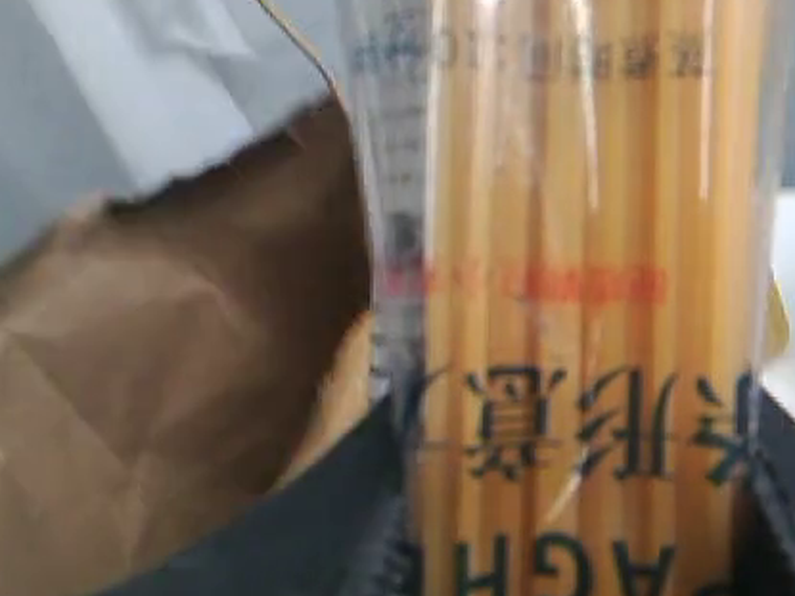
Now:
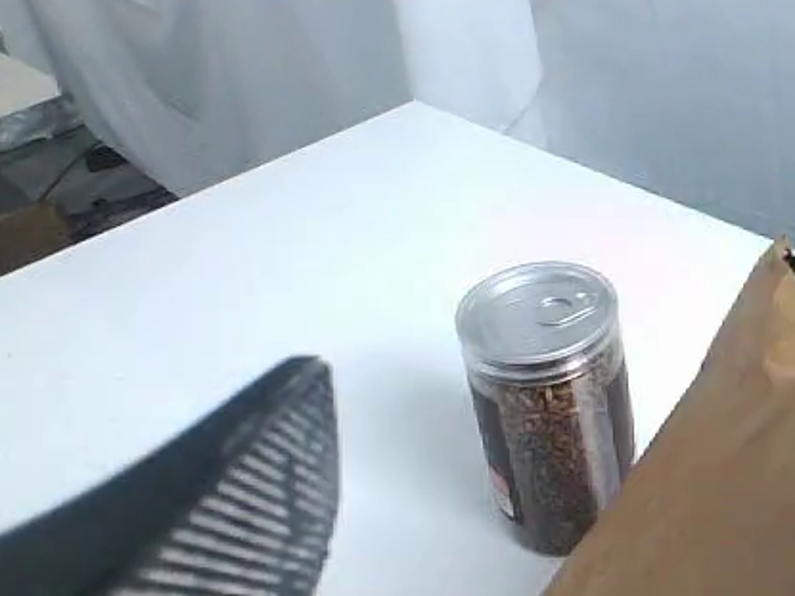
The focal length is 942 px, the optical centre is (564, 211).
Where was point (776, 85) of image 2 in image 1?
hidden
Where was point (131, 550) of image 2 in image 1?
on the gripper
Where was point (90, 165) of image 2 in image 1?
out of view
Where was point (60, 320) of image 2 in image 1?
out of view
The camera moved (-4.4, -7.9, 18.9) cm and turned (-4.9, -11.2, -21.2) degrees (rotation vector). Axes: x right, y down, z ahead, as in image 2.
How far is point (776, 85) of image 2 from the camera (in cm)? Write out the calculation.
Match in image 1: hidden, so can't triangulate
Depth ~ 90.0 cm
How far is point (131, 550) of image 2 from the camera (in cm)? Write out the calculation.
Match in image 1: it moves with the camera, so can't triangulate
Depth ~ 7.1 cm
